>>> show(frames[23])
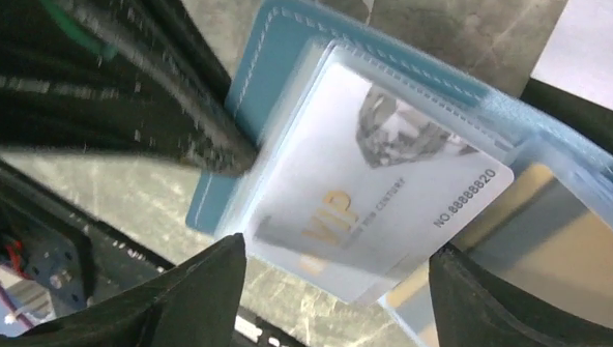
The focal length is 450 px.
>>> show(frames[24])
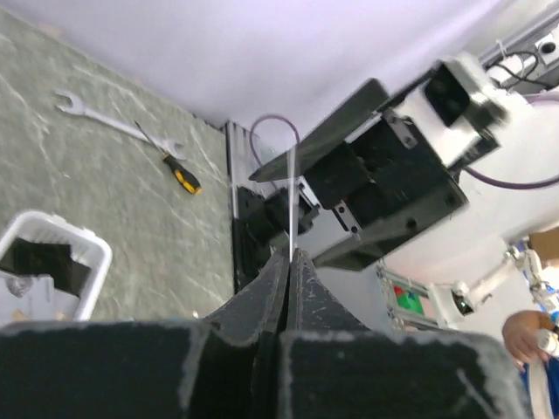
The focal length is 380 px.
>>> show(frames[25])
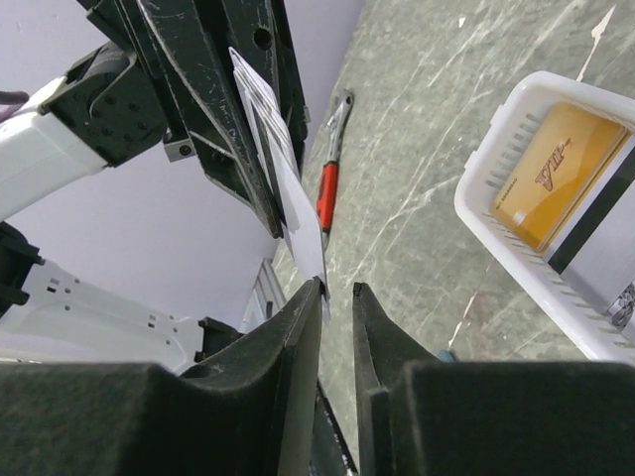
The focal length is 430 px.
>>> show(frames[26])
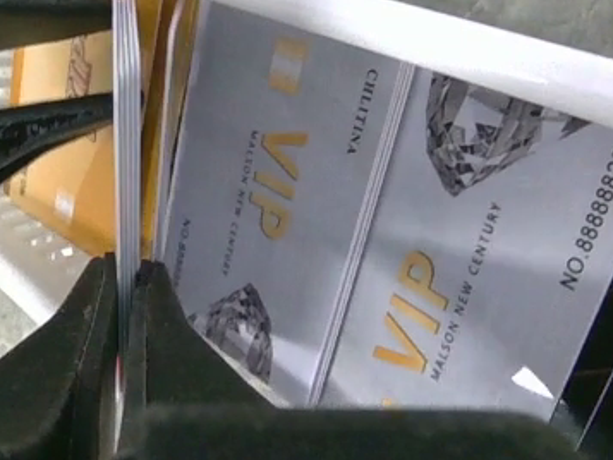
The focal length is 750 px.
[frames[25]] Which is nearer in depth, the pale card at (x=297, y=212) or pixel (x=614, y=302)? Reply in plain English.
The pale card at (x=297, y=212), I think.
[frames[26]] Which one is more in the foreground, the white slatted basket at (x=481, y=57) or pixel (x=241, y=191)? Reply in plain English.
The white slatted basket at (x=481, y=57) is closest.
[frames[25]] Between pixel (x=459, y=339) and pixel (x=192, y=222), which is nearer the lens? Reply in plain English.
The nearer one is pixel (x=459, y=339).
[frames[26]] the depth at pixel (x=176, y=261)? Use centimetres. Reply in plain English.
19.7 centimetres.
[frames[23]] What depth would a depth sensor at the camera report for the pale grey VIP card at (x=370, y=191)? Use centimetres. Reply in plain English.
I'd say 12.0 centimetres.
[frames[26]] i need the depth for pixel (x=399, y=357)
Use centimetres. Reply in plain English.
Roughly 16.2 centimetres from the viewpoint.
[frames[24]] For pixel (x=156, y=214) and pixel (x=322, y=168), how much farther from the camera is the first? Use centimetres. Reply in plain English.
Pixel (x=156, y=214) is 30.1 centimetres farther back.
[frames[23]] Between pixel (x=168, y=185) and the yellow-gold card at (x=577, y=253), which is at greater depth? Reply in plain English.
Looks like pixel (x=168, y=185).
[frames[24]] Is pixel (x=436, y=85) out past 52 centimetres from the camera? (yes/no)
no
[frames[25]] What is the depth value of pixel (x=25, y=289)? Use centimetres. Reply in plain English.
Depth: 42.6 centimetres.
